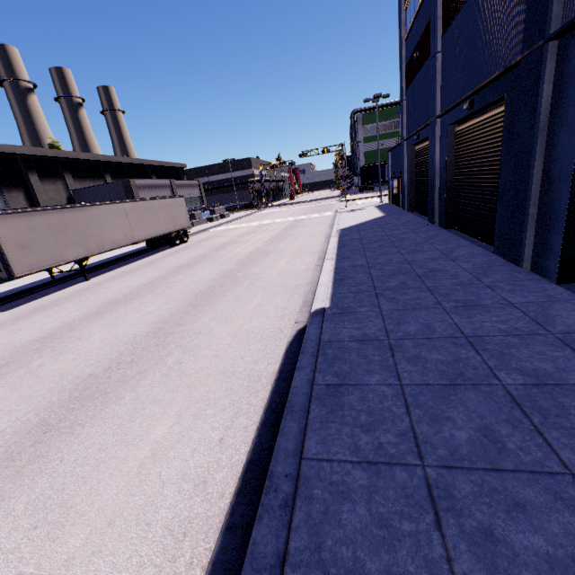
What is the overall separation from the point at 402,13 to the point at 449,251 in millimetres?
18323

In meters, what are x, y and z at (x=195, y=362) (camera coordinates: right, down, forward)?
(-1.91, 1.55, 5.96)

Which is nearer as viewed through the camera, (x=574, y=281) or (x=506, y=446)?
(x=506, y=446)

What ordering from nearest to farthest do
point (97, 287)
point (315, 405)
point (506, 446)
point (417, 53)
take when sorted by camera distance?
point (506, 446), point (315, 405), point (97, 287), point (417, 53)

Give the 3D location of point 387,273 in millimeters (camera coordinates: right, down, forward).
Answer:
(3013, -419, 8648)

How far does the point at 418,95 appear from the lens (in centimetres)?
1662

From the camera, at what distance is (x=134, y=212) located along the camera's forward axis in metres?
19.4

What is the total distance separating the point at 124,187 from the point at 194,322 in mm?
30533

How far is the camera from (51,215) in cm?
1401

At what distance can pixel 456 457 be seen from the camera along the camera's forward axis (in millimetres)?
2916

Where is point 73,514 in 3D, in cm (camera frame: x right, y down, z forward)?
(-241, 255, 324)

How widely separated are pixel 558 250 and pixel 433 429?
5.88 meters

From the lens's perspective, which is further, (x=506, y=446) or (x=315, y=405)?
(x=315, y=405)

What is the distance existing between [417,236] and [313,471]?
12.0 meters

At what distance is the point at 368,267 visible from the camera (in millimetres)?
9539

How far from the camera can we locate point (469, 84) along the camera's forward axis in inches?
396

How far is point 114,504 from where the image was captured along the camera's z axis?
3.28m

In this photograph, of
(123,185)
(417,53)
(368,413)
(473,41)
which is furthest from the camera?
(123,185)

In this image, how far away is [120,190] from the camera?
105 ft

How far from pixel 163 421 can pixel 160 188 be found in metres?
38.1

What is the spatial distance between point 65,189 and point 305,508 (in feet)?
136

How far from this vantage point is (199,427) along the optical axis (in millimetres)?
4211

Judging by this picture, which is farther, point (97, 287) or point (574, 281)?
point (97, 287)
